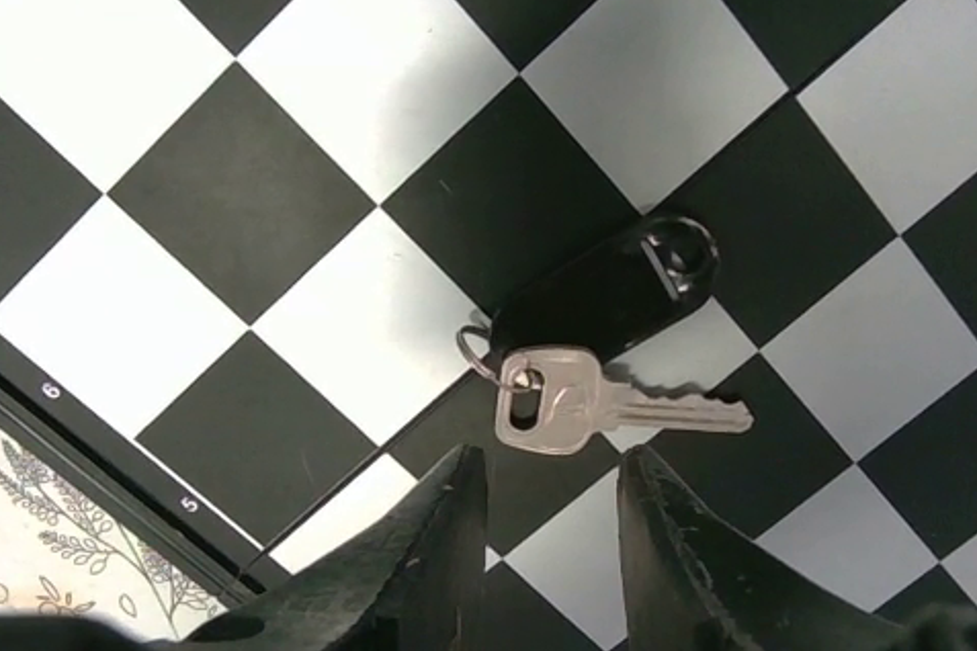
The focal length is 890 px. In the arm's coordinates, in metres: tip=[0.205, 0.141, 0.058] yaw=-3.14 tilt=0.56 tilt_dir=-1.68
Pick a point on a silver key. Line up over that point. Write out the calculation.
Silver key: pixel (586, 404)
Where the gripper would land: (543, 405)
Offset right in the image ≈ 0.009 m
Offset up in the image ≈ 0.000 m
Image right, in the arm's axes = (cos(yaw), sin(yaw)) = (cos(-3.14), sin(-3.14)) = (-1.000, -0.002)
Image up, in the arm's axes = (-sin(yaw), cos(yaw)) = (0.002, -1.000)
Move = offset right · image right + offset up · image up = 0.009 · (-1.000, -0.002) + 0.000 · (0.002, -1.000) = (-0.009, 0.000) m
Goal = tip + move = (0.205, 0.141) + (-0.009, 0.000) = (0.196, 0.141) m
Length of the move = √((-0.009)² + 0.000²) = 0.009 m
Lined up already (within 0.02 m)? 0.009 < 0.02, so yes
